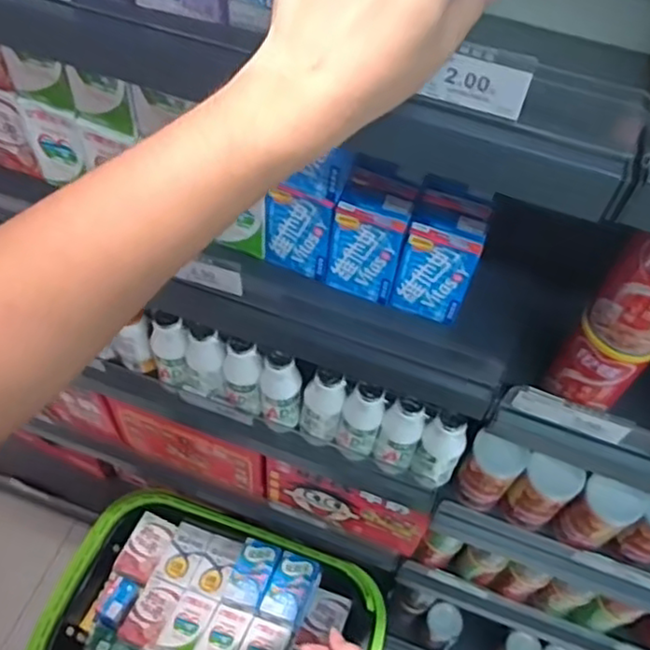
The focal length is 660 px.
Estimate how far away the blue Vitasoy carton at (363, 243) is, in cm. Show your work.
Edges: (379, 191), (352, 295)
Real span ≈ 10.1 cm
Span in the image = √((379 − 352)² + (295 − 191)²) = 107 px
Distance from the camera = focal length × real span / span in the image = 660 × 10.1 / 107 = 62.3 cm
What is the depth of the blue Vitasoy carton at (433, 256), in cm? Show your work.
Edges: (456, 211), (422, 317)
Real span ≈ 10.3 cm
Span in the image = √((456 − 422)² + (317 − 211)²) = 111 px
Distance from the camera = focal length × real span / span in the image = 660 × 10.3 / 111 = 61.2 cm
